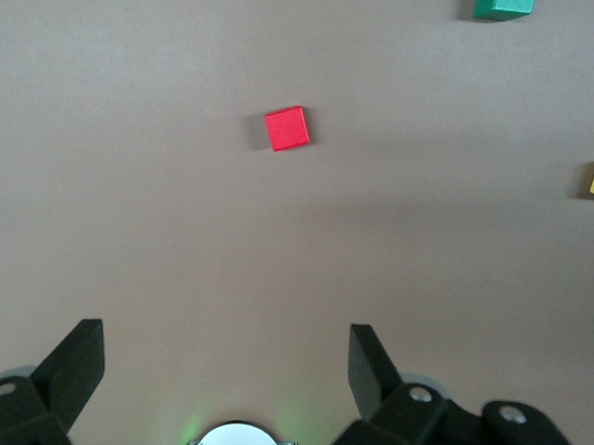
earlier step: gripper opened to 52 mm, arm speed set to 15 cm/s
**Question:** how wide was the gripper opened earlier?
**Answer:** 52 mm

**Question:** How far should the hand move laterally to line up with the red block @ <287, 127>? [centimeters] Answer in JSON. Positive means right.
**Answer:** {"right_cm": 5.5}

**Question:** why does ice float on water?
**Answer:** ice is less dense than liquid water because its molecules spread out into an open crystal structure when it freezes.

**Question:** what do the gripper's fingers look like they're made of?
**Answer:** they look like black plastic or coated metal, with metal screws or pins at the joints.

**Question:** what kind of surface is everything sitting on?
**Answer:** a plain, smooth greyish-beige surface

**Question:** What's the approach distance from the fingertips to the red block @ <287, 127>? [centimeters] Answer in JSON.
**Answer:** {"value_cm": 39.3}

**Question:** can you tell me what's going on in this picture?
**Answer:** a black two-fingered gripper is open over a plain surface with a few small colourful objects spread out on it, some cut off by the photo's edge.

